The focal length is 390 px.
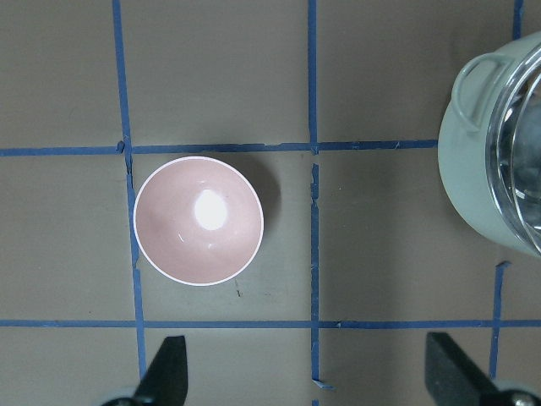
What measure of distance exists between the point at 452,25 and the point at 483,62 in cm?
11.4

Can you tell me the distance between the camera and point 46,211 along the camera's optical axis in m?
0.518

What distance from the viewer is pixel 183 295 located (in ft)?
1.737

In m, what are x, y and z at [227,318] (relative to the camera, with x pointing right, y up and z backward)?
(-0.063, -0.158, -0.532)

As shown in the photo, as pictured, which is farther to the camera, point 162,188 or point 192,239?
point 192,239

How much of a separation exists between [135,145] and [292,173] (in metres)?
0.203

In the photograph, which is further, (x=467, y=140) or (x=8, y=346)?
(x=8, y=346)

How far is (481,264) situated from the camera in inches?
19.96

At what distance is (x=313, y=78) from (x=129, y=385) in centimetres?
48.9

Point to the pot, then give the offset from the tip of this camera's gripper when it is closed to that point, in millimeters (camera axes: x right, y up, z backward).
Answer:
(474, 169), offset (183, 90, -220)

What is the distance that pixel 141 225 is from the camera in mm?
454

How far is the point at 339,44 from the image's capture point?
472mm

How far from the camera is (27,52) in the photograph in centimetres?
48.7

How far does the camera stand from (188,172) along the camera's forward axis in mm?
467

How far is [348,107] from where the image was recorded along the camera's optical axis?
483 mm

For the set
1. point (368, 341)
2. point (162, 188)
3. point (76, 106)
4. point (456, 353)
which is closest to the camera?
point (456, 353)

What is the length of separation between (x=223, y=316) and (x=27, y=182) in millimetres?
314

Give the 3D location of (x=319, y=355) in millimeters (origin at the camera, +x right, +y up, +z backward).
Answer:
(61, -210, -535)
